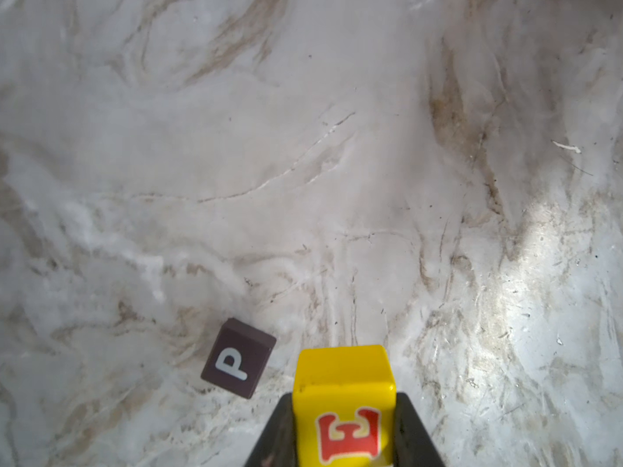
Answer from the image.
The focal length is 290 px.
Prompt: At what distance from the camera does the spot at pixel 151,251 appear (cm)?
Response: 17.8cm

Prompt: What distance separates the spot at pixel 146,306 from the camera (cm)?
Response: 17.9cm

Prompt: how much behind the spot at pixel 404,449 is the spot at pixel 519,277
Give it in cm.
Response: 9.2cm

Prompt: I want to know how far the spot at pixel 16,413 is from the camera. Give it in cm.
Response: 18.6cm

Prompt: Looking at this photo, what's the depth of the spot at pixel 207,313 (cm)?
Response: 17.7cm

